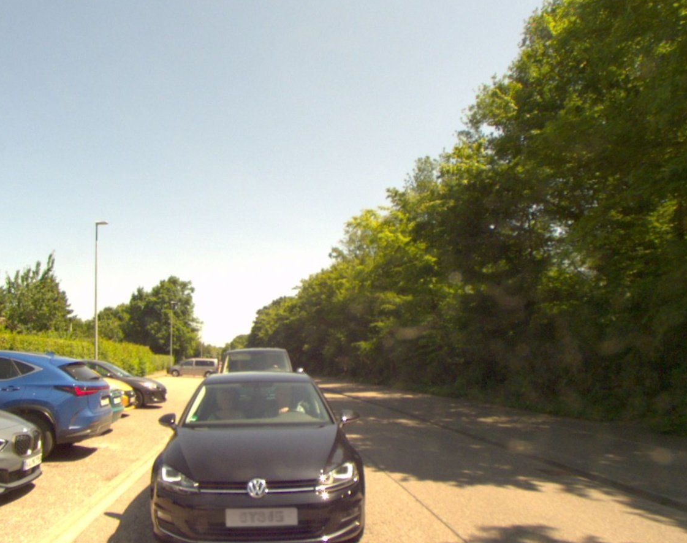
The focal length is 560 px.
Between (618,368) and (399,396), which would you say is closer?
(618,368)

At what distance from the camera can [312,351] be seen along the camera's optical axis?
68137mm

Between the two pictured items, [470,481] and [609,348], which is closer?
[470,481]

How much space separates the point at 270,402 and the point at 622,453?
8.29m

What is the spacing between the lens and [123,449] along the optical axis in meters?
9.63

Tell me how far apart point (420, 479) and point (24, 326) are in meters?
24.1

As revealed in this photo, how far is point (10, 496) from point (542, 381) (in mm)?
18843

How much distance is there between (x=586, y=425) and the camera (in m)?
15.4

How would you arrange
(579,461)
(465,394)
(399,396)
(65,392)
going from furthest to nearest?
(399,396) > (465,394) > (579,461) > (65,392)

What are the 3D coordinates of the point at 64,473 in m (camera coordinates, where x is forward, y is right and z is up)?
(7.44, -4.17, -2.97)

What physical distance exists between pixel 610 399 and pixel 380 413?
6750 millimetres

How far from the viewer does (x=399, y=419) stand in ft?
56.4

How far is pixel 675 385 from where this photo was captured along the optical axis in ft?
49.0

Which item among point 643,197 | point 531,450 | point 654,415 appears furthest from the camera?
point 654,415

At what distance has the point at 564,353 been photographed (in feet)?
65.5

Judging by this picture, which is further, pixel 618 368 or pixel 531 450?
pixel 618 368

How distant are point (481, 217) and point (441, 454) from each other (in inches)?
597

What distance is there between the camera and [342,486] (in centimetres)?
405

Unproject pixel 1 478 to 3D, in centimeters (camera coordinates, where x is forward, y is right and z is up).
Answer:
(492, -344, -205)

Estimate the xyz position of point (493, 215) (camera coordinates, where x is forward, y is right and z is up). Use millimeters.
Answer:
(19942, 4737, 1679)

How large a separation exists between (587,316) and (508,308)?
3457mm

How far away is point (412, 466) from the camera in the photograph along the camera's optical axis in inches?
353

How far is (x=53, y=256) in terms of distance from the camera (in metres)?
27.6
